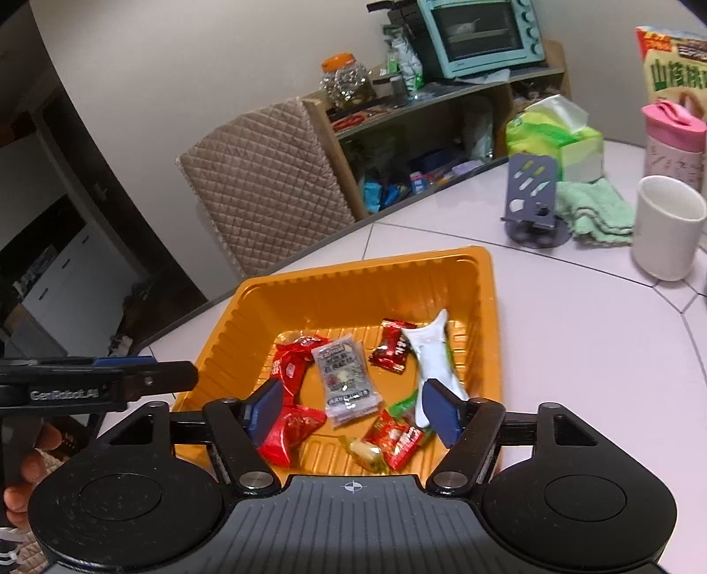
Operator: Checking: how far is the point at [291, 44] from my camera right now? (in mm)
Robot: Approx. 866 millimeters.
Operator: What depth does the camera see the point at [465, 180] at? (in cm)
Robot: Approx. 49 centimeters.
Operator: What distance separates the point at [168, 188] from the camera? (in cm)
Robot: Approx. 107 centimeters.
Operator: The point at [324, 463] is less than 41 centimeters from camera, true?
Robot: Yes.
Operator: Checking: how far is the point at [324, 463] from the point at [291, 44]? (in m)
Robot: Approx. 1.22 meters.
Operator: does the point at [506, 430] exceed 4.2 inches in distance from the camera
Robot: No.
